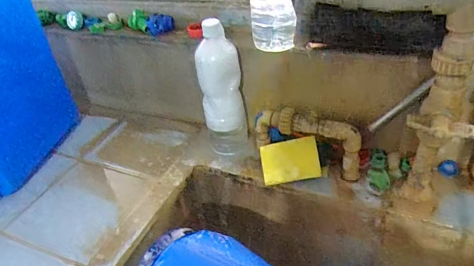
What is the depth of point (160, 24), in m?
0.756
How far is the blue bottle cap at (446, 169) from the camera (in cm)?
65.4
